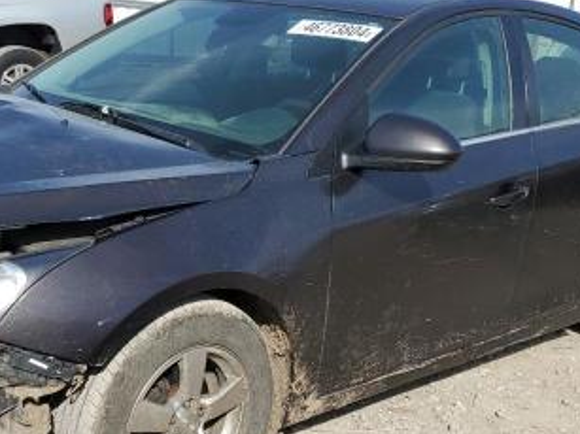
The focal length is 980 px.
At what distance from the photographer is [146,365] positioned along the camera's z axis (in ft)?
8.96

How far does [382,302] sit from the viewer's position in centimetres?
344

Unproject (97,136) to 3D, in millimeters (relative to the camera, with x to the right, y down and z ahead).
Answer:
(-615, -257, 3090)

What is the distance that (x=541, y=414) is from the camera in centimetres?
426

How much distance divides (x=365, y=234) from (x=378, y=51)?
0.67 meters

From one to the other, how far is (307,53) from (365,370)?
3.83 ft

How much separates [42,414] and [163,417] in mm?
382

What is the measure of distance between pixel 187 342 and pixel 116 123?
0.96 meters

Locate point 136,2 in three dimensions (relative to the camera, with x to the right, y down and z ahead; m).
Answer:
(-2.99, -4.18, 19.07)

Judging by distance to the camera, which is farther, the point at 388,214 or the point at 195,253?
the point at 388,214

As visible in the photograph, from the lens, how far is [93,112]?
3.53 metres

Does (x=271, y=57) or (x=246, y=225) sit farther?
(x=271, y=57)

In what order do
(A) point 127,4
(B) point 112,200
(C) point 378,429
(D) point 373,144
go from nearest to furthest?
(B) point 112,200 → (D) point 373,144 → (C) point 378,429 → (A) point 127,4

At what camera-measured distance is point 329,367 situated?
3352mm

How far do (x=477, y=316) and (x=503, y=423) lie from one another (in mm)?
547

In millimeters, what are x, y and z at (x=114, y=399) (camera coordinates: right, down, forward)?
(-489, 508, 2666)

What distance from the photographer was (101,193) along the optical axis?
2.66m

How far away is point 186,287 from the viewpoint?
2772mm

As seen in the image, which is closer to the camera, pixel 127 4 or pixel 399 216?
pixel 399 216

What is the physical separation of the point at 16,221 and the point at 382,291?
1.41m

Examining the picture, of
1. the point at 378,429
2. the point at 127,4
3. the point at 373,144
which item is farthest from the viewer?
the point at 127,4

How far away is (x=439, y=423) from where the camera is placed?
4.03m

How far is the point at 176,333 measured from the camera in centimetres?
279
